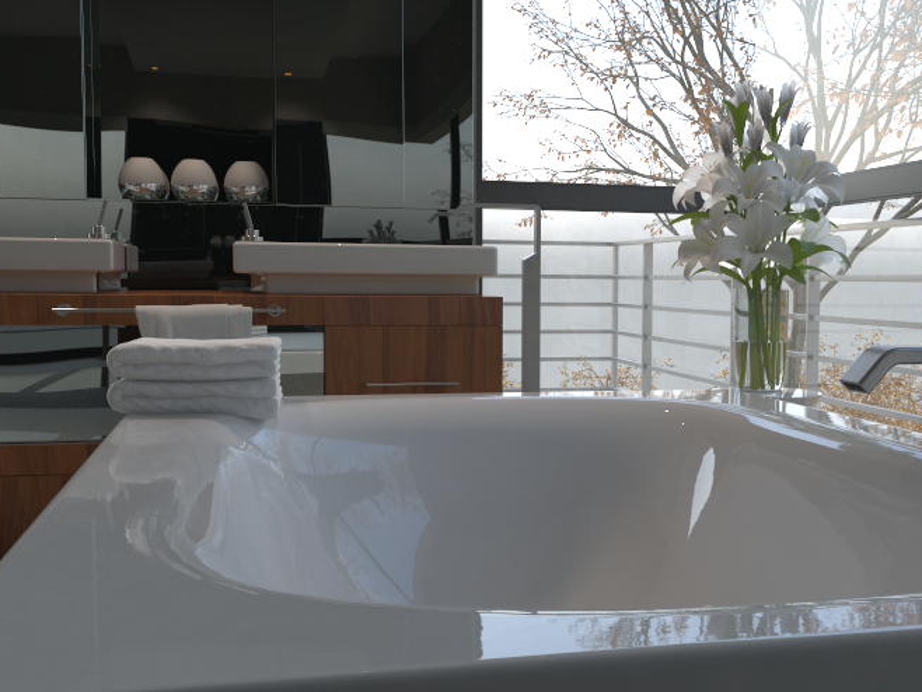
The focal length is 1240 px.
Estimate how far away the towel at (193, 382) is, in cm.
244.5
